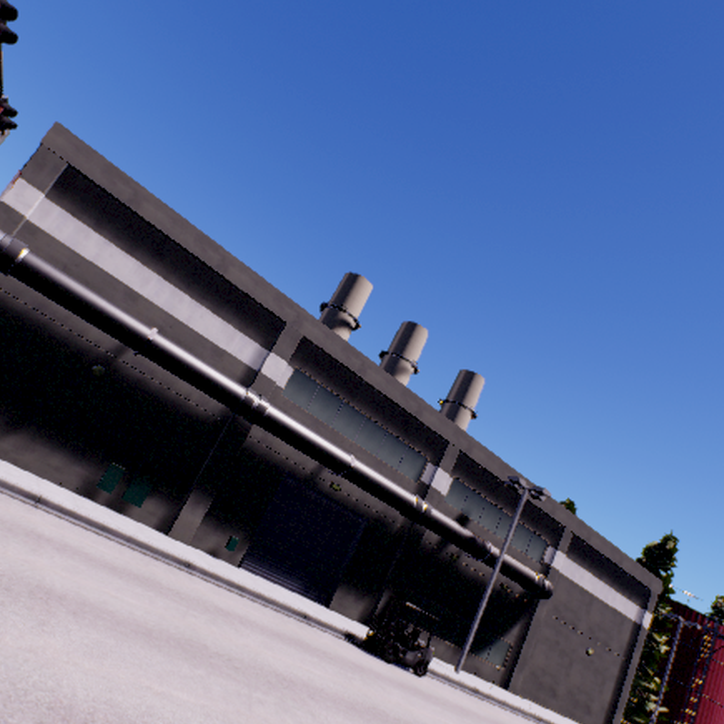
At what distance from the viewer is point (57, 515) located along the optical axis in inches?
559

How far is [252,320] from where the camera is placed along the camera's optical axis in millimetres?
22383

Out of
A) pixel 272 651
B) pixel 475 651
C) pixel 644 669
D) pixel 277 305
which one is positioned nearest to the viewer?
pixel 272 651

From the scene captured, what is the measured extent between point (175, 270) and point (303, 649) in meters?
14.4

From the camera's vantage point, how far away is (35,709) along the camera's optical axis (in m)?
4.93

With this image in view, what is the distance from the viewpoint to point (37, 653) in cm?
605

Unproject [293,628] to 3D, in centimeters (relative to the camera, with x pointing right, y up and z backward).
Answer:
(-221, -847, -1647)

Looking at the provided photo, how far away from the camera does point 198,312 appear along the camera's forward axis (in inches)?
830

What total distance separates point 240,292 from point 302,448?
7.06 meters

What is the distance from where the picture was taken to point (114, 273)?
63.4 feet

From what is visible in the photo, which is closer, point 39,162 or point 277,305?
point 39,162

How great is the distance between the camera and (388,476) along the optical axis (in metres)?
26.1

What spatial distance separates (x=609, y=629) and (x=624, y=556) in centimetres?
487

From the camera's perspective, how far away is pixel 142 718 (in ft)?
19.3

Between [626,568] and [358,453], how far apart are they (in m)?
23.1

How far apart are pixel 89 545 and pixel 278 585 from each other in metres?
11.7

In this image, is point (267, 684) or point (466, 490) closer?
point (267, 684)

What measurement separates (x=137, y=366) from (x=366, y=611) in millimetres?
15657

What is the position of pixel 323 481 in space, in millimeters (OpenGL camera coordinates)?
(-1827, -5508, -24053)

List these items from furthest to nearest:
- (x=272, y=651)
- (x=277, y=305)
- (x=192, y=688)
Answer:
(x=277, y=305), (x=272, y=651), (x=192, y=688)

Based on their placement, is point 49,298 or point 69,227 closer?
point 49,298

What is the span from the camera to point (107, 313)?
700 inches

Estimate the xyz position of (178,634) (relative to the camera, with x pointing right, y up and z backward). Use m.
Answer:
(-3.49, -5.18, -9.66)
